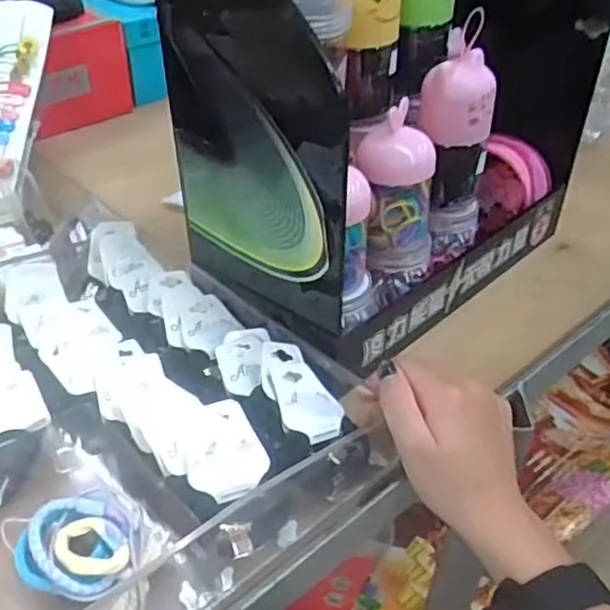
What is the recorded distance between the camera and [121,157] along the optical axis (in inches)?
30.55

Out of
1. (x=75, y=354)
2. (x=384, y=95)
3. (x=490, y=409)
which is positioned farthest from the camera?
(x=384, y=95)

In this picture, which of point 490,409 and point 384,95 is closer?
point 490,409

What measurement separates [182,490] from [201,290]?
18.9 centimetres

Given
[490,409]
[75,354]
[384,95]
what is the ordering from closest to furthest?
[490,409]
[75,354]
[384,95]

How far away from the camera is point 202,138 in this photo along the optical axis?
1.410 feet

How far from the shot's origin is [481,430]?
1.219 feet

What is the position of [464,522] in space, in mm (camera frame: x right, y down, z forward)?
(87, 119, 364)

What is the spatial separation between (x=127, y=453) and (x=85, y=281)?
7.31 inches

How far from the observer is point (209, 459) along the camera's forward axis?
0.363 m

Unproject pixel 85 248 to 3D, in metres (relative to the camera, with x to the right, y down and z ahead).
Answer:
(-0.178, -0.046, 0.532)

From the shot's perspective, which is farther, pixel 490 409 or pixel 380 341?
pixel 380 341

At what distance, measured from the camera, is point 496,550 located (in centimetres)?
36.0

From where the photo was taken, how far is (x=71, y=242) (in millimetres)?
548

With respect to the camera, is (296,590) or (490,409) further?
(296,590)

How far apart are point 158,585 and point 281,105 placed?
0.265 meters

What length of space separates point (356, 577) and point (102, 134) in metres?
0.689

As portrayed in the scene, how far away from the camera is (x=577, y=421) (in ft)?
4.007

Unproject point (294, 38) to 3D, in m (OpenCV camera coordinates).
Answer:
(-0.006, -0.134, 0.344)

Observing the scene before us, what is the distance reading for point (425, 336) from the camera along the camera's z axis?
508mm

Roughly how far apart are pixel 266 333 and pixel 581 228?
52.8 cm

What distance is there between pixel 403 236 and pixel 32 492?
0.305 meters

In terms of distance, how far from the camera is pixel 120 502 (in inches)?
14.18
